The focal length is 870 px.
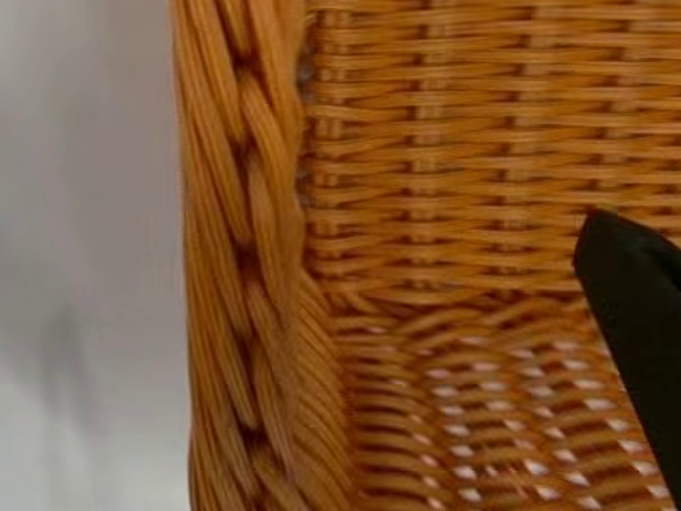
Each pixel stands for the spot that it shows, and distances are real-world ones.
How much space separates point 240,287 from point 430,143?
95 millimetres

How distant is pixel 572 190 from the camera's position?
0.225 metres

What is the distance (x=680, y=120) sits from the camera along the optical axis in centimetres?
22.8

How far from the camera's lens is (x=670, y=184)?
233 millimetres

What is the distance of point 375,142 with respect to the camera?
20.7 centimetres

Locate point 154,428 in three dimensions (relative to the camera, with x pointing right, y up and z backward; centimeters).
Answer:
(-4.7, -4.3, -21.3)

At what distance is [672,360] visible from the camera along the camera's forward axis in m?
0.106

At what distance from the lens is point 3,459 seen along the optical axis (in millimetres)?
201

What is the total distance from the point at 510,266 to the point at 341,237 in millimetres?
44

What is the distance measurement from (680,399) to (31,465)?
0.155m

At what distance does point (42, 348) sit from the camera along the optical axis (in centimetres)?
19.7

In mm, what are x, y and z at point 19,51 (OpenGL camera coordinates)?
(-68, 43, -177)

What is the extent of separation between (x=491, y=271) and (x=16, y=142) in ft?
0.390

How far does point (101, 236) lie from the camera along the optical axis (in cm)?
19.5

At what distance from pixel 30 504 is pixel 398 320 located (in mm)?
103

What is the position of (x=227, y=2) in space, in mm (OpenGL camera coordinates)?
(-16, 35, -122)

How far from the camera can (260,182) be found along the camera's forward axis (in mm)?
126
